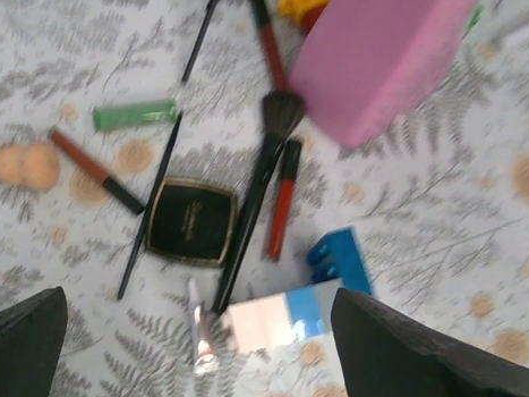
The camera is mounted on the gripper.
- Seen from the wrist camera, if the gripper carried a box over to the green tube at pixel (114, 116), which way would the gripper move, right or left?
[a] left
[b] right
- a
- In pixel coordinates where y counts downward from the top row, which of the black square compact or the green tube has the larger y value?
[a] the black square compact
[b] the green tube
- a
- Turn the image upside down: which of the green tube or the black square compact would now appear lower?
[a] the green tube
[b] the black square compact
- a
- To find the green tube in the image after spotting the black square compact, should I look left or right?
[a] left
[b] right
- a
